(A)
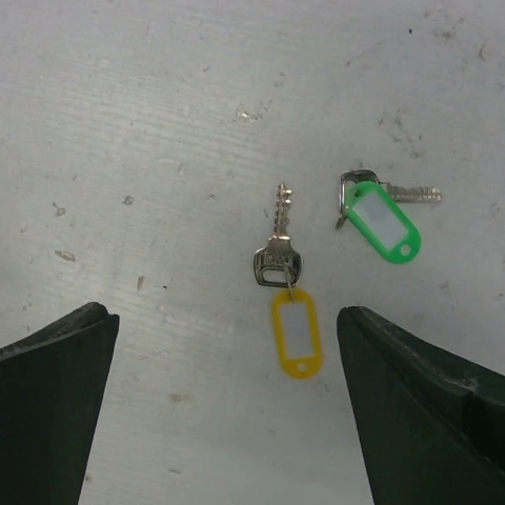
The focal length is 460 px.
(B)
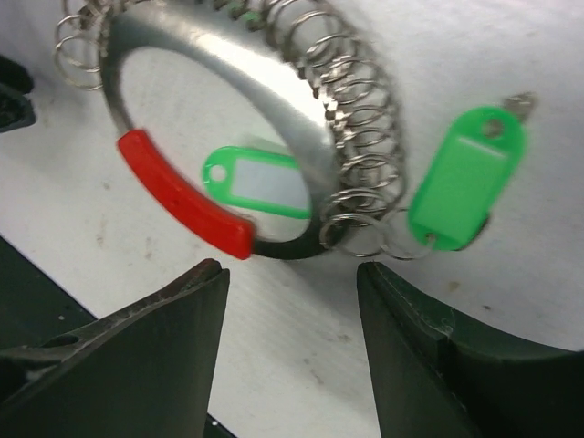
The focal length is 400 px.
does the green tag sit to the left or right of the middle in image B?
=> Right.
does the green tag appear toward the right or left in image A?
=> Right.
